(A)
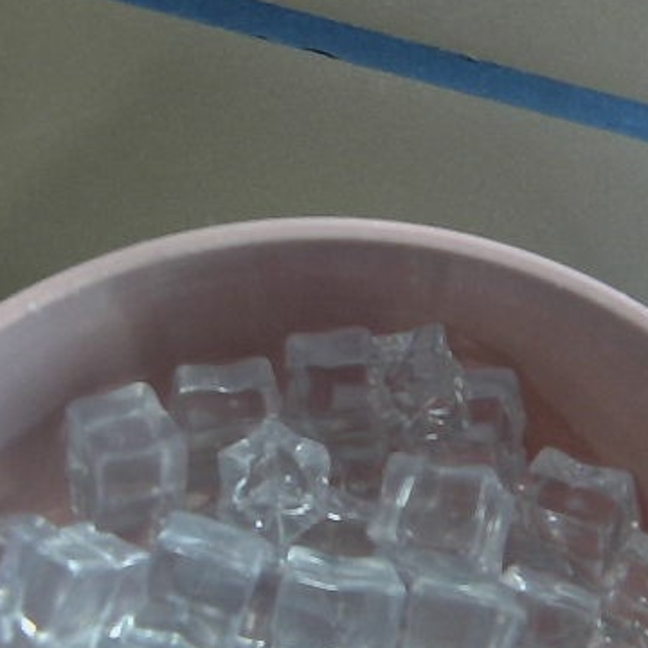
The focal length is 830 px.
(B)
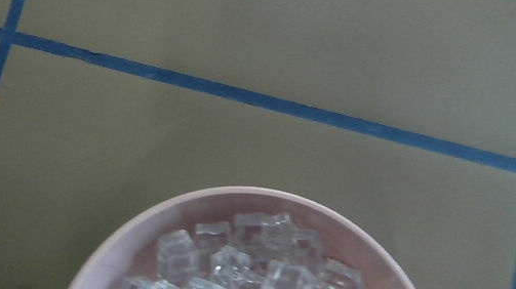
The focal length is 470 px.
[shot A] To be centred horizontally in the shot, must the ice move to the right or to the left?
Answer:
Right.
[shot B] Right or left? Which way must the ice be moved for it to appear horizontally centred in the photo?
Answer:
Right.
